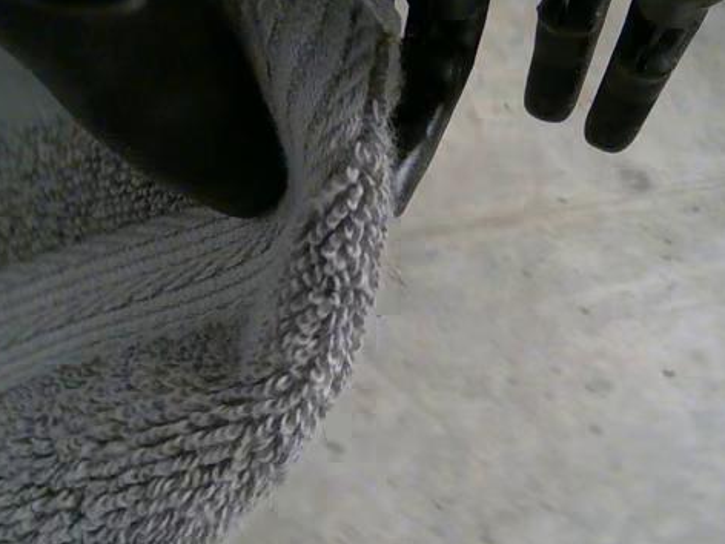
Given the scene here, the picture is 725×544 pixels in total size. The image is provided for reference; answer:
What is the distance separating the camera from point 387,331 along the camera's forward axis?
0.597 meters

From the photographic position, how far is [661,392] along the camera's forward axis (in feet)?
1.965

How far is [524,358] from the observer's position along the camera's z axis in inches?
23.65

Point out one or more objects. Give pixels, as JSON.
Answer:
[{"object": "towel", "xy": [115, 427]}]

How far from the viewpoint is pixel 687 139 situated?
0.794m

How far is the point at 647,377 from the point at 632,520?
145 millimetres

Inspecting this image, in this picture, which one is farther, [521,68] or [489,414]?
[521,68]

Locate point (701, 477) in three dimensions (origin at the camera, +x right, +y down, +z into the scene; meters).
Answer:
(0.320, 0.194, 0.559)

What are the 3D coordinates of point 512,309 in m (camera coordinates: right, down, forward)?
(0.155, 0.039, 0.626)

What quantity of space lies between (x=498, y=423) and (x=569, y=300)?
0.538 ft

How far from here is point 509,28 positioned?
84.1 centimetres

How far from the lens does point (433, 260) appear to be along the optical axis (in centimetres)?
64.1

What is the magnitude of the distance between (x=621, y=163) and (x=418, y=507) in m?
0.496

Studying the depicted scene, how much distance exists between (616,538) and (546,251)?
0.976 ft

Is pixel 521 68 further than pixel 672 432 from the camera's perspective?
Yes

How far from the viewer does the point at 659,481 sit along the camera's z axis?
0.554m

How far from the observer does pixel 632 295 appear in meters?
0.654
